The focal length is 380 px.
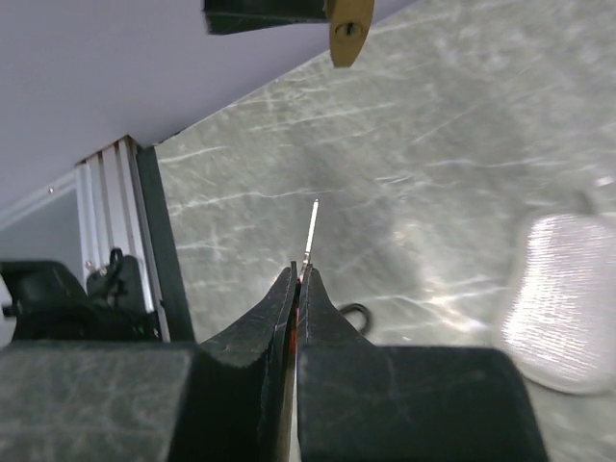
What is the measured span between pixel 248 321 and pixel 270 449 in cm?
2.8

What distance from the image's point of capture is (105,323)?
1.217 feet

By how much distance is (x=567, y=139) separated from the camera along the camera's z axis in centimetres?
37.3

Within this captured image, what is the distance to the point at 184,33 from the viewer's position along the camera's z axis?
0.465 metres

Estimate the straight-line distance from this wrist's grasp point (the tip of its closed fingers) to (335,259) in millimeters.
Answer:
249

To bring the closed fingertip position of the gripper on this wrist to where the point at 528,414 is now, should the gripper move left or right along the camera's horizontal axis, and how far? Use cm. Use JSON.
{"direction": "right", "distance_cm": 2.3}

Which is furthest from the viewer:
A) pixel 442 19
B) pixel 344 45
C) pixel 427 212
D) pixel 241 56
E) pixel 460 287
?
pixel 241 56

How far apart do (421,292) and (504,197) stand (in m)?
0.125

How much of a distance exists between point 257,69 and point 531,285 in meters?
0.431

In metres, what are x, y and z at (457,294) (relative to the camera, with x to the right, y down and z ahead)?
(0.131, 0.060, 0.348)

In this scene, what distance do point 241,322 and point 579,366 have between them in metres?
0.309

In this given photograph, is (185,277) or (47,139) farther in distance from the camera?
(47,139)

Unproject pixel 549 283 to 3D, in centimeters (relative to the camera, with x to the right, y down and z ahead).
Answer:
(19.7, 4.6, 31.6)

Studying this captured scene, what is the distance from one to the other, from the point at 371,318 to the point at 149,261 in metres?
0.284

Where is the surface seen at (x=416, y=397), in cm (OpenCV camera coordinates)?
(0.8, 1.4, 3.1)

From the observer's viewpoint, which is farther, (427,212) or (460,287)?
(427,212)

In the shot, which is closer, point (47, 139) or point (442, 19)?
point (442, 19)

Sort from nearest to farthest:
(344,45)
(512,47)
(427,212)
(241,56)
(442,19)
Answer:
(344,45) → (427,212) → (512,47) → (442,19) → (241,56)

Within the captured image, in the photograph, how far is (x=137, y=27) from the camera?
44.0cm

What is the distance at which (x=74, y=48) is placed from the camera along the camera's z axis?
0.436m

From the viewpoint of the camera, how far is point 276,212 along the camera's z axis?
0.439 m

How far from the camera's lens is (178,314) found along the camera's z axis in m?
0.430

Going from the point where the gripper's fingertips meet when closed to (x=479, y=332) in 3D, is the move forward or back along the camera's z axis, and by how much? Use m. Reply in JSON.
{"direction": "forward", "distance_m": 0.181}

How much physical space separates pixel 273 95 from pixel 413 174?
0.228m

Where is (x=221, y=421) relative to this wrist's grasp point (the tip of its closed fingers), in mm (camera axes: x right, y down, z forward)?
(-5, 3, -107)

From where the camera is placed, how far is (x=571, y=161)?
363mm

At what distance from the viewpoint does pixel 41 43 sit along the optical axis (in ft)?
1.381
